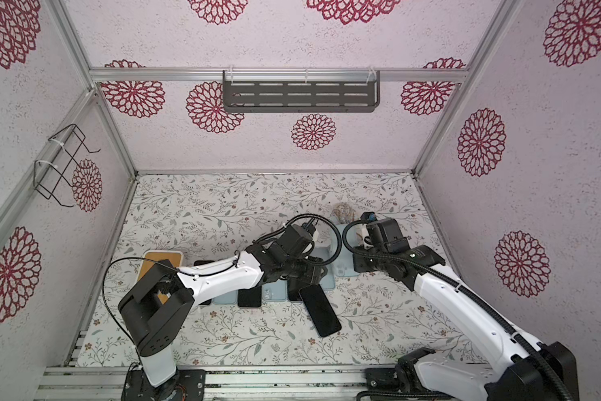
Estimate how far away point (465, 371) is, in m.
0.540
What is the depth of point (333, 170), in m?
1.277
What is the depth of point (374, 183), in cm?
121.2
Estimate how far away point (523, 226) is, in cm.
79.0
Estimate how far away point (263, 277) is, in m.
0.618
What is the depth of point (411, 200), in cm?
115.2
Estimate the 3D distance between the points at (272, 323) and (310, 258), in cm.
24.7
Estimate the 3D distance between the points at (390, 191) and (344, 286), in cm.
46.5
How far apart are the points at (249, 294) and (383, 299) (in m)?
0.404
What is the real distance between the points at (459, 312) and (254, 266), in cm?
35.6
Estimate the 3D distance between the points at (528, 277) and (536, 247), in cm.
8.4
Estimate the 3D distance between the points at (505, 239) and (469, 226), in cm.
15.6
